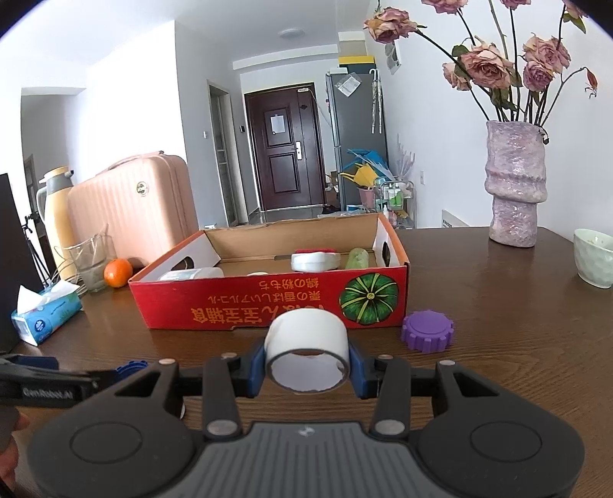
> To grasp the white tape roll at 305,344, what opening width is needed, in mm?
Just about 36 mm.
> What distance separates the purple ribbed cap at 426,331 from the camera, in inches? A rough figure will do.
The purple ribbed cap at 426,331 sits about 10 in away.
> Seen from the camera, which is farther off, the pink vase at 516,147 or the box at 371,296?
The pink vase.
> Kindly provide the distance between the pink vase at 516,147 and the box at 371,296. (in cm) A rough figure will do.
Somewhere around 40 cm.
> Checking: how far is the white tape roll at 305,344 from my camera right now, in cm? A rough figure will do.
Around 12 cm.
